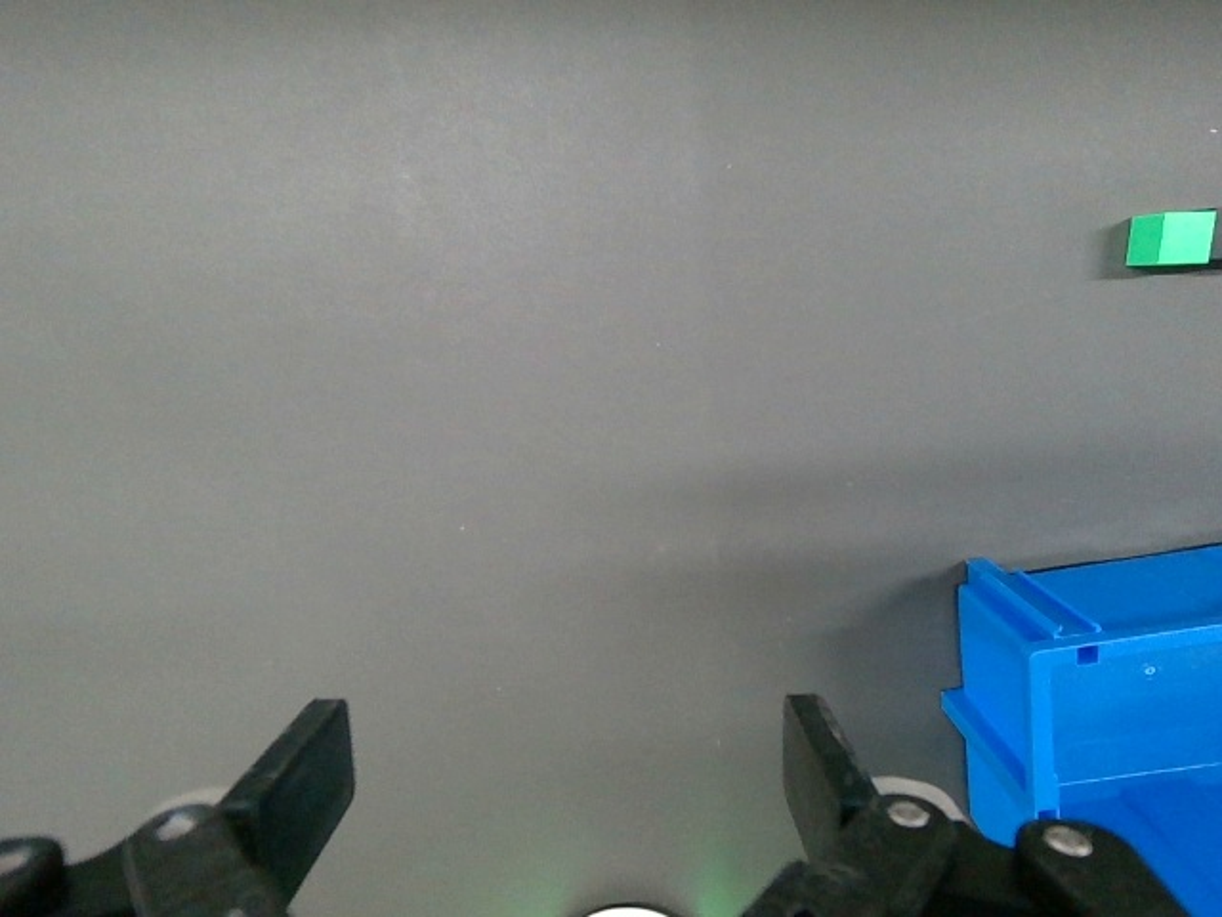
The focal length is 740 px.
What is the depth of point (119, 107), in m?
0.52
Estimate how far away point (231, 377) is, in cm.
56.4
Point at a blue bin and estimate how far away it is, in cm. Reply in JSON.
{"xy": [1108, 690], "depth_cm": 61.9}
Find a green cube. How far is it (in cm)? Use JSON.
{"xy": [1167, 239], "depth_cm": 52.0}
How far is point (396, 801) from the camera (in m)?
0.65
